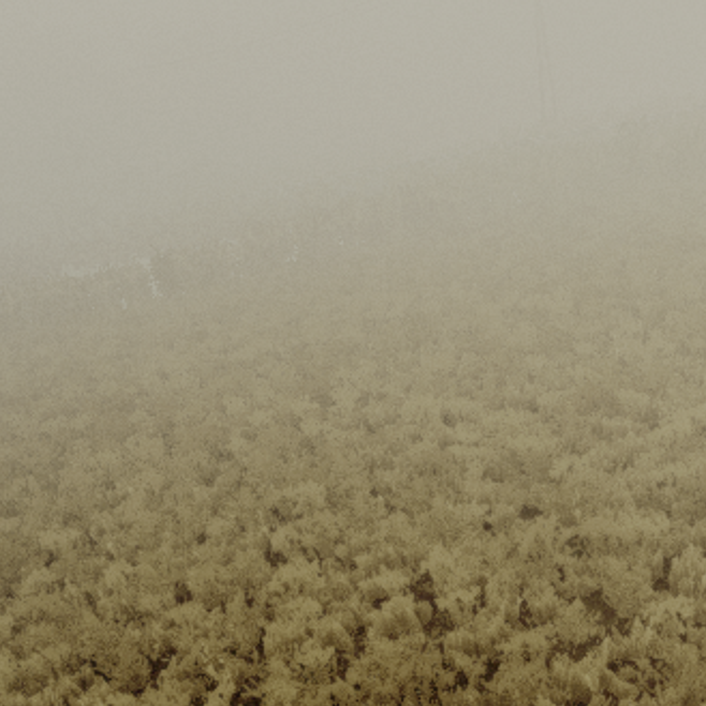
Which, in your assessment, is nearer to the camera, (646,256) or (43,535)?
(43,535)

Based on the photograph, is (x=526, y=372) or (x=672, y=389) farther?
(x=526, y=372)

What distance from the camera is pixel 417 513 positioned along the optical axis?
340 inches

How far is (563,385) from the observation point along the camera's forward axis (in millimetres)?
11379

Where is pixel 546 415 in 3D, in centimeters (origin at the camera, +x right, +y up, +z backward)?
(299, -101, -1056)

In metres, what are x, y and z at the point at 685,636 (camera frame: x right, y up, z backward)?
(3.14, -2.67, -6.12)

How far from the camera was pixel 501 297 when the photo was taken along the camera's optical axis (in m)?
16.6

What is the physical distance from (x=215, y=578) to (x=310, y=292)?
1309 cm

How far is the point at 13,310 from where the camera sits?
2602 cm

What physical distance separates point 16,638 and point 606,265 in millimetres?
14754

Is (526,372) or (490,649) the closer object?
(490,649)

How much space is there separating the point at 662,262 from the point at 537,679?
12.7 meters

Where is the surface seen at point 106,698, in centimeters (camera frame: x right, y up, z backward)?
(-239, -334, -622)

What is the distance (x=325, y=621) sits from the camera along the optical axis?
6.77 meters

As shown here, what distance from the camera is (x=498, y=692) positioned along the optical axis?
532 cm

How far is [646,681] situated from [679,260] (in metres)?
13.1

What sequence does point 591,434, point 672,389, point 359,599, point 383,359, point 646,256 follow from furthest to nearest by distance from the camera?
point 646,256
point 383,359
point 672,389
point 591,434
point 359,599

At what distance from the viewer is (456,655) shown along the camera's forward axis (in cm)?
602

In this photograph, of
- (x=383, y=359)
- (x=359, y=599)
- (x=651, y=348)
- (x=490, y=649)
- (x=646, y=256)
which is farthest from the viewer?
(x=646, y=256)
